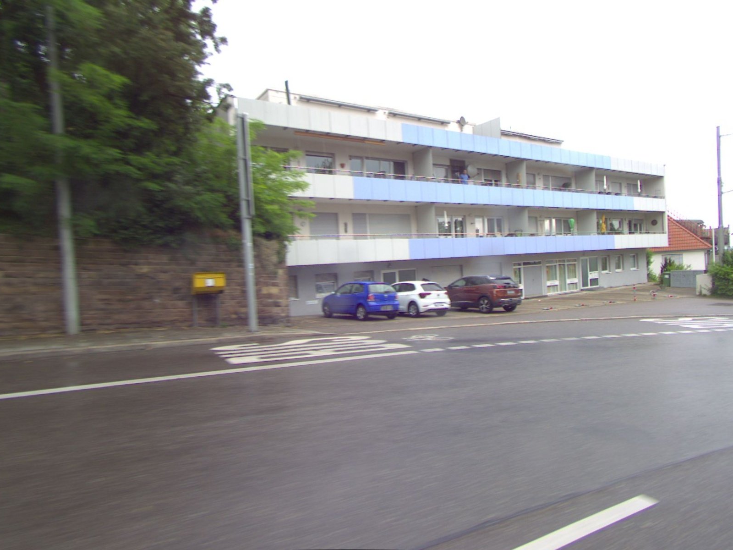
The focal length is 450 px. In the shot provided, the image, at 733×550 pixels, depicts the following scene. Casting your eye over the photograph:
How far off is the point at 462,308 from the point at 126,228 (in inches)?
585

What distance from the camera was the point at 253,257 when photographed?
1376 cm

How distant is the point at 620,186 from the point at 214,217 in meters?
35.4

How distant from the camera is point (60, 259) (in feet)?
34.3

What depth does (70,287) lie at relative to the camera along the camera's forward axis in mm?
10557

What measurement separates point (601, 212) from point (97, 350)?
36288 millimetres

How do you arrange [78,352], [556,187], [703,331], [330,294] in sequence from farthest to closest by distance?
1. [556,187]
2. [330,294]
3. [703,331]
4. [78,352]

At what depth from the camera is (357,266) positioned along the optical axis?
22.5 meters

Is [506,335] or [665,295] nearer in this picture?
[506,335]

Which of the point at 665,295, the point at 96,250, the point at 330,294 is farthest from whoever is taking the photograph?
the point at 665,295

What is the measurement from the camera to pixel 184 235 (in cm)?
1252

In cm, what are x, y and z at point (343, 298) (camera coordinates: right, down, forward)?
(-92, 91, 1791)

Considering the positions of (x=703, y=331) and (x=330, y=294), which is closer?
(x=703, y=331)

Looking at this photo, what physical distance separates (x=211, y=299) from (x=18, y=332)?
14.9 feet

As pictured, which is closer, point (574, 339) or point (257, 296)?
point (574, 339)

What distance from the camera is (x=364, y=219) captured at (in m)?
22.8

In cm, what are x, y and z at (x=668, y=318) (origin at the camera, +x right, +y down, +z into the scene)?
(1042, 143, 1592)

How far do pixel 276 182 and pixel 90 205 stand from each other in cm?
536

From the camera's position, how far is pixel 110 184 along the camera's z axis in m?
11.4

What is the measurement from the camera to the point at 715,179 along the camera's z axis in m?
28.5

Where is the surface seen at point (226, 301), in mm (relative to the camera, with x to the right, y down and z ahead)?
(-4144, 757, 13186)

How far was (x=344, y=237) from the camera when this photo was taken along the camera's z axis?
869 inches

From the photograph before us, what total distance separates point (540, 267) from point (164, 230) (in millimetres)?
25656
